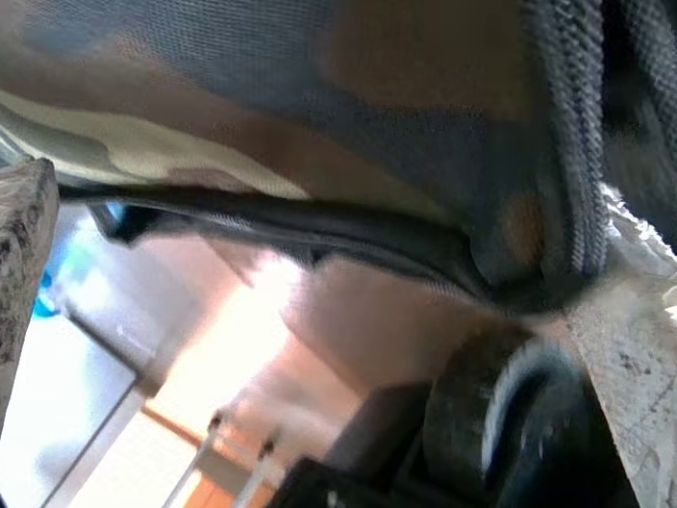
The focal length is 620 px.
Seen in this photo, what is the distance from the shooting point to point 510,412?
19.10 inches

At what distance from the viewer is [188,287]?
0.96 meters

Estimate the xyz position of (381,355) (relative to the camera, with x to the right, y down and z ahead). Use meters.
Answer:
(0.046, 0.118, 0.744)

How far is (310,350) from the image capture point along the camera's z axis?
87.8 cm

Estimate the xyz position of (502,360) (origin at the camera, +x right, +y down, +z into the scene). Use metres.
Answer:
(0.121, 0.080, 0.495)

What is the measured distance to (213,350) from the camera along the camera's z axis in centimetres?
121.7

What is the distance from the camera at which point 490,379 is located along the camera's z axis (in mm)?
482

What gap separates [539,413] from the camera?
489 mm

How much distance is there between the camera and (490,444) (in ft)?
1.51

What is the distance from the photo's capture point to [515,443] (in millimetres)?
467

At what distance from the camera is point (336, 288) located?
65.3 centimetres
